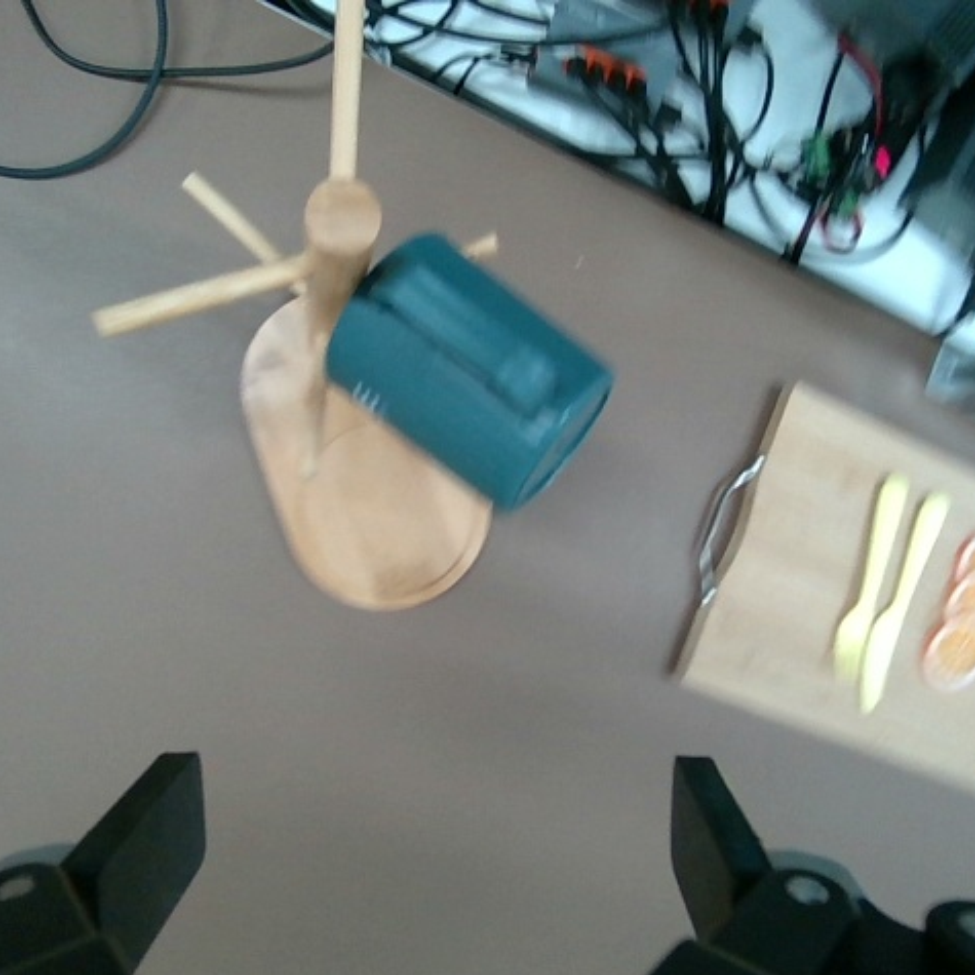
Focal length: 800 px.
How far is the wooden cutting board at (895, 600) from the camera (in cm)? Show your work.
Actual size ≈ 24.4 cm
Edge pixels: (841, 741), (951, 456)
Apparent size = √((951 - 841)² + (741 - 456)²) = 305 px
Distance = focal length × actual size / apparent size = 800 × 24.4 / 305 = 64.0 cm
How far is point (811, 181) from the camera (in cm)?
60.8
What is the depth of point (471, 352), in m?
0.29
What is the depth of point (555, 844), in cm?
58.7
